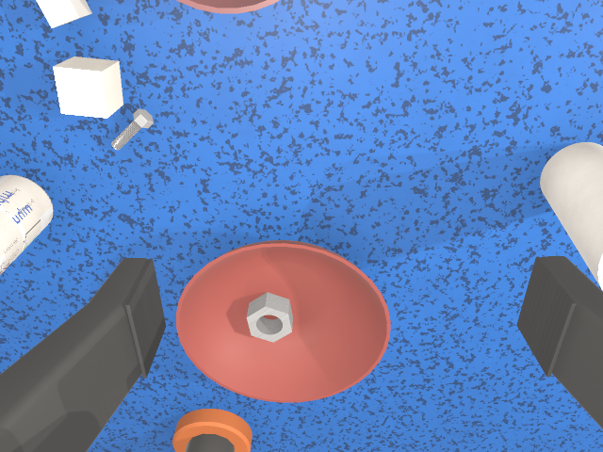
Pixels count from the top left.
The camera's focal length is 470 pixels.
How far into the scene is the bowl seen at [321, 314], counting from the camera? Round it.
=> It's roughly 18 inches from the lens.
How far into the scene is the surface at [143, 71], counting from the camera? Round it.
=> It's roughly 13 inches from the lens.
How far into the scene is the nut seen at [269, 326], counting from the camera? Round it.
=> It's roughly 17 inches from the lens.
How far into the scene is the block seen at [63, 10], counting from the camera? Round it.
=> It's roughly 12 inches from the lens.
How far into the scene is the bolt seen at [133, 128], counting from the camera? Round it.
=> It's roughly 14 inches from the lens.
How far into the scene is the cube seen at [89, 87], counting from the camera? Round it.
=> It's roughly 12 inches from the lens.
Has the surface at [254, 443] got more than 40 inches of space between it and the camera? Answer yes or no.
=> no
